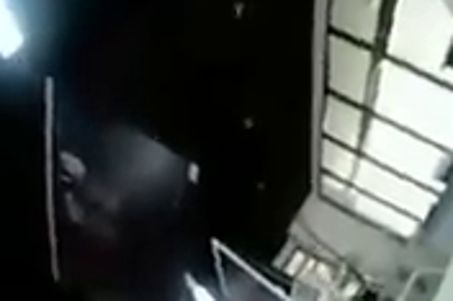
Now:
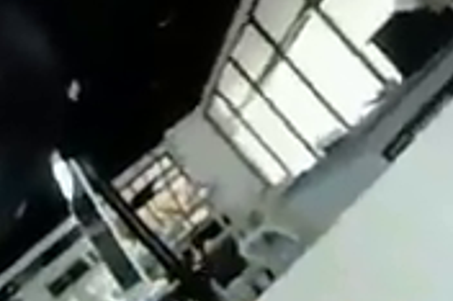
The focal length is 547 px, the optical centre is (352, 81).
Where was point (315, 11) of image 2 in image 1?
[384, 60]
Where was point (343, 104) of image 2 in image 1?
[442, 133]
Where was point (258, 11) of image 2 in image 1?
[332, 81]
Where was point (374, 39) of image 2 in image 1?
[448, 62]
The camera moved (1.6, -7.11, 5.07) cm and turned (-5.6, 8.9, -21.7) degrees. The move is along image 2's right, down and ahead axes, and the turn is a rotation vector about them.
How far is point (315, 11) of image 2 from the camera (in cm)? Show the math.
In image 1: (384, 60)
Lens distortion: small
Without the rotation = (384, 60) rotated by (5.6, -8.9, 21.7) degrees = (316, 5)
Disparity in y = 5 − 11 = -6 px, too small to triangulate
Estimated depth ≈ 474.7 cm
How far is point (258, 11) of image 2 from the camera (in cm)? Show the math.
In image 1: (332, 81)
Lens distortion: small
Without the rotation = (332, 81) rotated by (5.6, -8.9, 21.7) degrees = (259, 4)
Disparity in y = 4 − 11 = -7 px, too small to triangulate
Estimated depth ≈ 519.4 cm
